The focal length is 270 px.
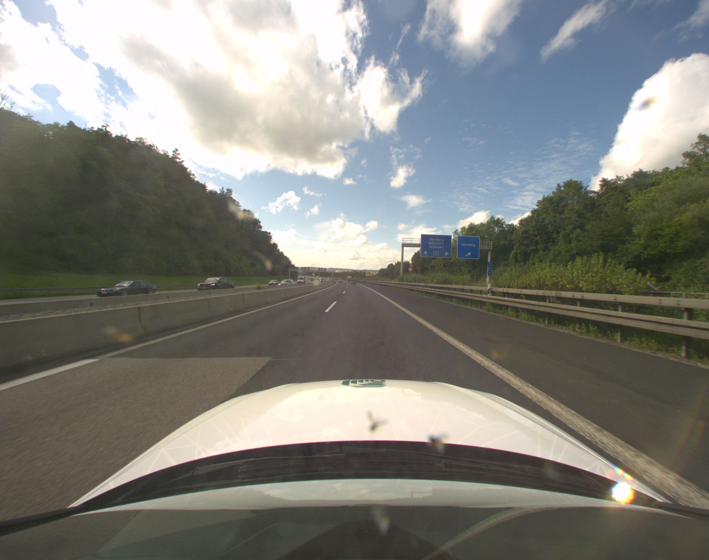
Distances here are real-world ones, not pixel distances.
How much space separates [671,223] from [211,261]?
9016cm

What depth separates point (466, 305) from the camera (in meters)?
15.6

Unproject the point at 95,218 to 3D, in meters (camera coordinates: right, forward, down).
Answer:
(-52.41, 55.53, -12.38)

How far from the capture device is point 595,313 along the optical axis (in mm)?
7173

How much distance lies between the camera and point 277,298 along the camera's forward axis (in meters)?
20.5

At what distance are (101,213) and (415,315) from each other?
6834 centimetres

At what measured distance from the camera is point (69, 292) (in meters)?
27.0

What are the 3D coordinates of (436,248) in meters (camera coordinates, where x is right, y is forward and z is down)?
(14.74, 47.16, -5.60)

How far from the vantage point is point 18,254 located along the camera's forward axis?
127 ft

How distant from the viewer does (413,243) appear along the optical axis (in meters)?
48.3

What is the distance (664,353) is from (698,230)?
25.7 meters

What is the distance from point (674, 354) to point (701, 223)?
27.7 metres

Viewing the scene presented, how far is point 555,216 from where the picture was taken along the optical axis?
115 ft

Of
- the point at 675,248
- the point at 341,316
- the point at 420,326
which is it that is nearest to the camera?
the point at 420,326

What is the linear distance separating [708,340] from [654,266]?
26.2 m

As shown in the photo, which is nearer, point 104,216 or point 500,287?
point 500,287

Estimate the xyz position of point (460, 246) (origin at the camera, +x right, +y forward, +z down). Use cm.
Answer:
(1909, 4708, -596)

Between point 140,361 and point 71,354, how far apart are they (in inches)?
76.0

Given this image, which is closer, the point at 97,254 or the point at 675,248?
the point at 675,248

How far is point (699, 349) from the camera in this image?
534cm

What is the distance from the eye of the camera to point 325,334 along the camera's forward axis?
25.0ft

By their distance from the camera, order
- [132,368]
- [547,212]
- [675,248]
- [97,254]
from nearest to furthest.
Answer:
[132,368], [675,248], [547,212], [97,254]

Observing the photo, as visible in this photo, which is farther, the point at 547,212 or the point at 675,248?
the point at 547,212
